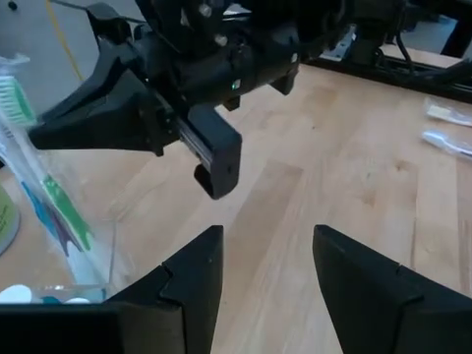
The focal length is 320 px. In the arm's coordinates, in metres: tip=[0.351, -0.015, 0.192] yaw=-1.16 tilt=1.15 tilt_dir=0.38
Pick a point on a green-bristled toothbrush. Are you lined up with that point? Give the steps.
Green-bristled toothbrush: pixel (11, 106)
Spot straight below the gripper: below the image
Gap right in the image ≈ -0.140 m
Gap up in the image ≈ 0.096 m
Image right, in the arm's axes = (cos(yaw), sin(yaw)) = (cos(-1.16), sin(-1.16)) = (0.399, -0.917)
Image up, in the arm's axes = (-sin(yaw), cos(yaw)) = (0.917, 0.399)
Move = gap right * image right + gap up * image up = -0.140 * (0.399, -0.917) + 0.096 * (0.917, 0.399) = (0.032, 0.167) m
Target = tip + move = (0.351, -0.015) + (0.032, 0.167) = (0.383, 0.152) m
Distance to move = sqrt(0.032^2 + 0.167^2) = 0.170 m
Lined up (within 0.02 m)? 0.170 >= 0.02, so no
